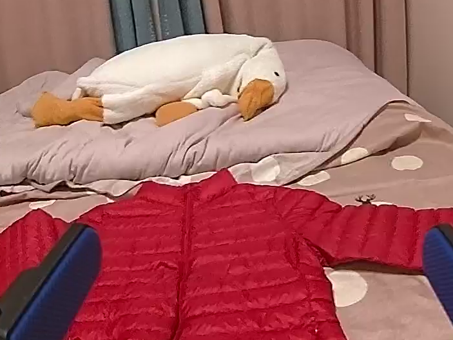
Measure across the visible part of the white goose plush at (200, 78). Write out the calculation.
True span ~ 58.0 cm
Endpoints: (77, 85), (285, 74)
Apparent span = sqrt((285 - 77)**2 + (85 - 74)**2) = 208 px
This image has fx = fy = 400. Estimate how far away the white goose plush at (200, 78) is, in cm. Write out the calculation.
Distance from the camera = focal length * true span / apparent span = 400 * 58.0 / 208 = 111.5 cm
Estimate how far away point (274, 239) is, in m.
0.57
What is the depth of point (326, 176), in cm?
79.0
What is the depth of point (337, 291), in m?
0.49
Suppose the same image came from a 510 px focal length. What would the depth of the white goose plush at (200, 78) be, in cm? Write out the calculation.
Distance from the camera = focal length * true span / apparent span = 510 * 58.0 / 208 = 142.2 cm
